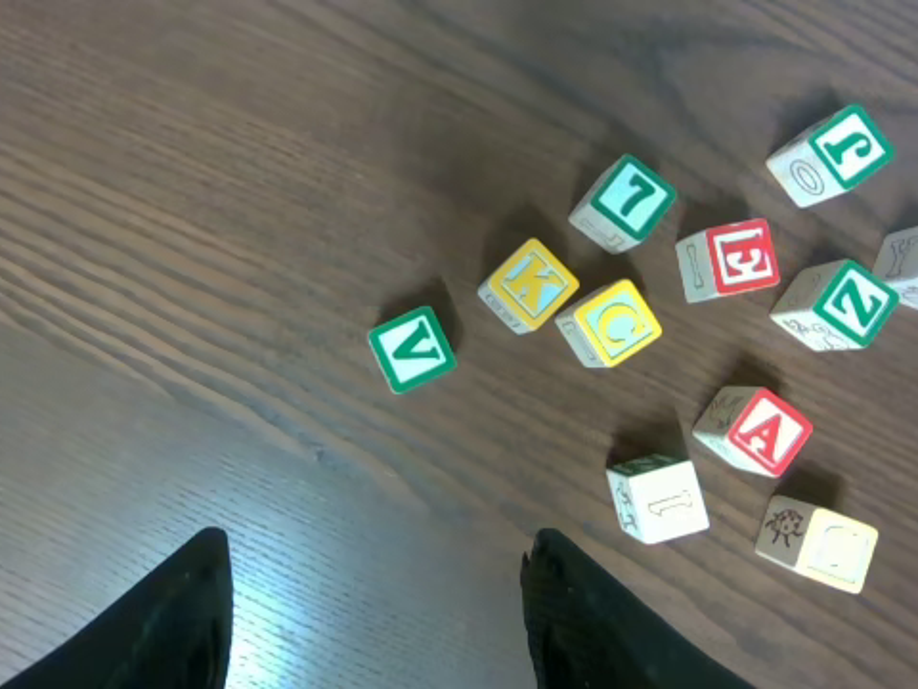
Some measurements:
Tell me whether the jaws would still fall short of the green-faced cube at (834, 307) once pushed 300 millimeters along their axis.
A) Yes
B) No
B
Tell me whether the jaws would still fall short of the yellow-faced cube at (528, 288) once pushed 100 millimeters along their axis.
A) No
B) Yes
B
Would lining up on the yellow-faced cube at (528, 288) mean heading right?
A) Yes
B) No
A
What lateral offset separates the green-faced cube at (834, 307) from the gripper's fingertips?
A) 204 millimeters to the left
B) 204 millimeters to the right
B
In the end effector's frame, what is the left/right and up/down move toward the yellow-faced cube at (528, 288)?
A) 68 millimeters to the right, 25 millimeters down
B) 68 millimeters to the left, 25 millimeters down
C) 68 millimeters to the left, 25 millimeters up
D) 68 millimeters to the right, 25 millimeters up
A
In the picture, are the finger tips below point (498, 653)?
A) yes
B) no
B
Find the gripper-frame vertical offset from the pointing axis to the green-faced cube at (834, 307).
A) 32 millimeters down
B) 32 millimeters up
A
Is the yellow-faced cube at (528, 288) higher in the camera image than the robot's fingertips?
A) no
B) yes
B
